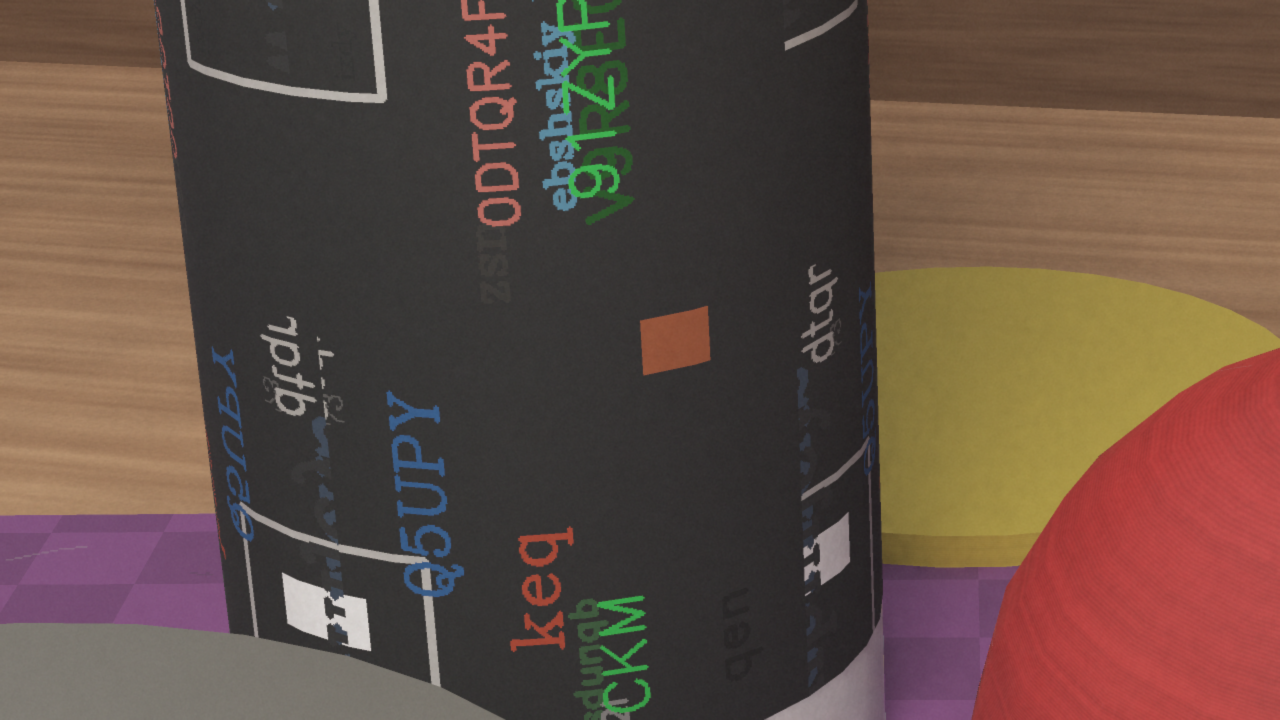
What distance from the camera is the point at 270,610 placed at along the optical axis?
0.919 ft

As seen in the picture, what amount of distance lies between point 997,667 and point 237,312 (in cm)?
8.6

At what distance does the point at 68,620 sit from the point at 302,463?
81mm

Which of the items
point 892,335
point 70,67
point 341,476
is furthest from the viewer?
point 70,67

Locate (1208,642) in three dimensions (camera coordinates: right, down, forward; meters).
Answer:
(0.038, 0.019, 0.196)

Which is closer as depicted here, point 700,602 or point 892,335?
point 700,602

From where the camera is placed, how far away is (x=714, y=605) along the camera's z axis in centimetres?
27.1

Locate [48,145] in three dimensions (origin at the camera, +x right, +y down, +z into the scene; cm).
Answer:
(-10.2, -3.7, 50.9)

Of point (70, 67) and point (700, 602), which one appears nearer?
point (700, 602)

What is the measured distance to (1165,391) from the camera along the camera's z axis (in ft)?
1.223

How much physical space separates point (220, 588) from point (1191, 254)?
0.527 ft

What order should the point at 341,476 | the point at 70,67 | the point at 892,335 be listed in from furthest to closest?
the point at 70,67
the point at 892,335
the point at 341,476

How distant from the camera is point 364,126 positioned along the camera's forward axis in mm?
251

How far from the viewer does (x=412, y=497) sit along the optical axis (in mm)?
264

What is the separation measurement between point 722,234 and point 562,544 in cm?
3.1

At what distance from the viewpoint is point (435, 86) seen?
248 mm

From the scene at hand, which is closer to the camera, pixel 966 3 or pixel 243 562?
pixel 243 562

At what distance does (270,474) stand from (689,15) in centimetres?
6.0

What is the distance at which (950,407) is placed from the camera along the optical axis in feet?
1.220

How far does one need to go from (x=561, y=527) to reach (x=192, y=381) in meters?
0.153

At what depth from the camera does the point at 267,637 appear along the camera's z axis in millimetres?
282

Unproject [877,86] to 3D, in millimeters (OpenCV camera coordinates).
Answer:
(46, -54, 577)

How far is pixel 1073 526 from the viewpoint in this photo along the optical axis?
0.705 ft
